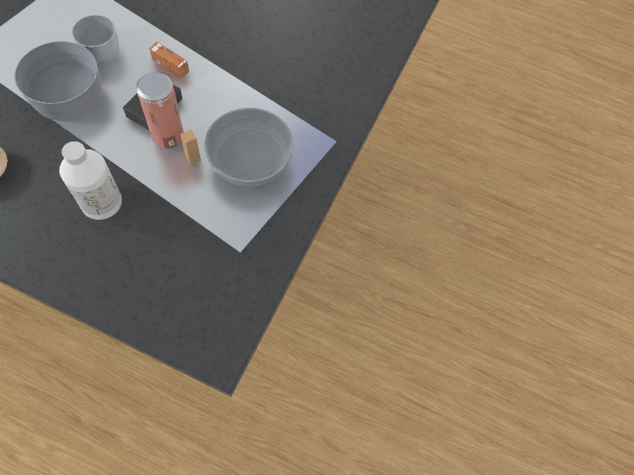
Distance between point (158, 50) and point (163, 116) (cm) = 19.8
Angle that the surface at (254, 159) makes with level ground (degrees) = 0
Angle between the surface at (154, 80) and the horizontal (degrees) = 0
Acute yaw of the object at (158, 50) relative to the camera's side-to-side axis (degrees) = 36
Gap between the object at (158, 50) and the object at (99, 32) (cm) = 5.7
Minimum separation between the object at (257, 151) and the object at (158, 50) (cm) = 14.2
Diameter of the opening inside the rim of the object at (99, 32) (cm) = 7.0
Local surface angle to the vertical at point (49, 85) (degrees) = 90
